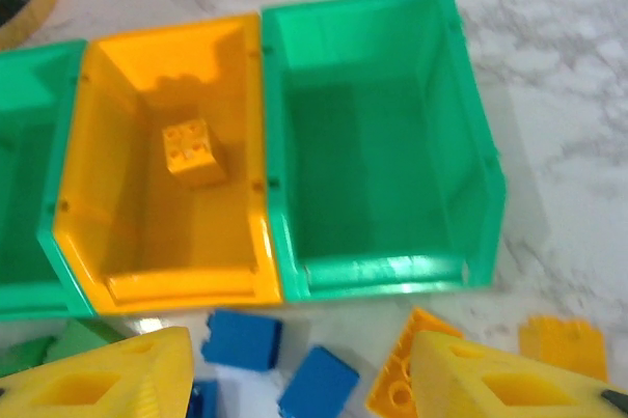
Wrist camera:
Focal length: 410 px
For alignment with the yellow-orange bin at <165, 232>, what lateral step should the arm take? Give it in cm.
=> Centering the tool tip on the yellow-orange bin at <165, 232> calls for a sideways translation of 10.2 cm to the left.
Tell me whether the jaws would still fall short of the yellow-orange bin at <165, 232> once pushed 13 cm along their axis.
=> yes
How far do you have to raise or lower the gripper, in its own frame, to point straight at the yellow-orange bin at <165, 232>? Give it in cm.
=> The gripper's vertical error to the yellow-orange bin at <165, 232>, expressed in its own frame, is 7.9 cm down.
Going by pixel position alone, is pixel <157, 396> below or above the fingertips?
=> In the image, pixel <157, 396> is below the fingertips.
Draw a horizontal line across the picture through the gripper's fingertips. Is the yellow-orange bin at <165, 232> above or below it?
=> In the picture, the yellow-orange bin at <165, 232> is above the gripper's fingertips.
